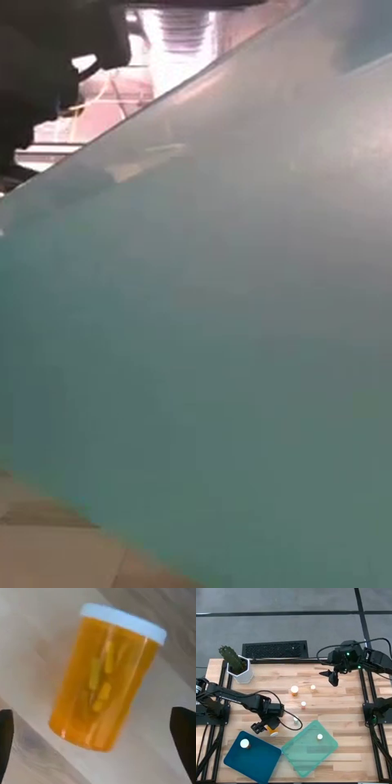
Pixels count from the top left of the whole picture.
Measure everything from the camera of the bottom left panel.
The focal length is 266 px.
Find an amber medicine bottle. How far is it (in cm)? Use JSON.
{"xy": [106, 677], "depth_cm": 12.7}
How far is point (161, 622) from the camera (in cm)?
16.2
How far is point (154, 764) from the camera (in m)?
0.171
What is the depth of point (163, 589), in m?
0.160
